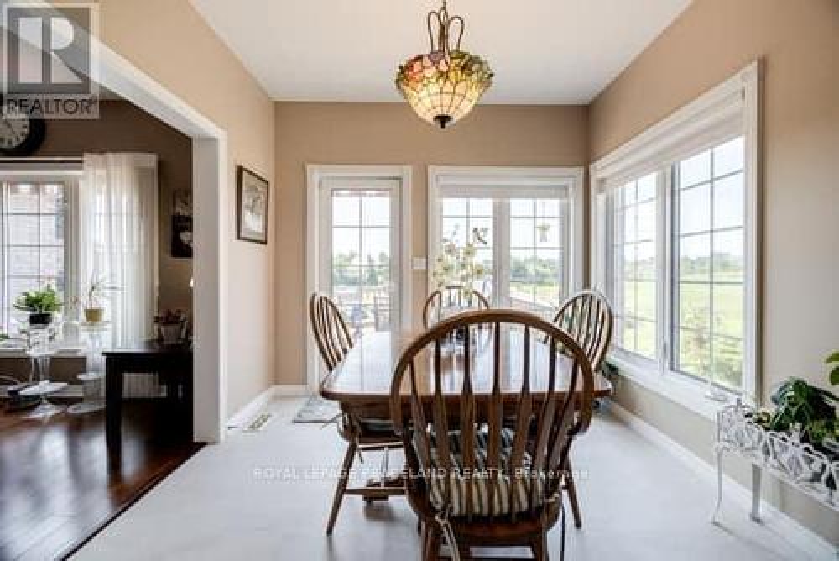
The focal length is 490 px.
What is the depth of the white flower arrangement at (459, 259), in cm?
263.5
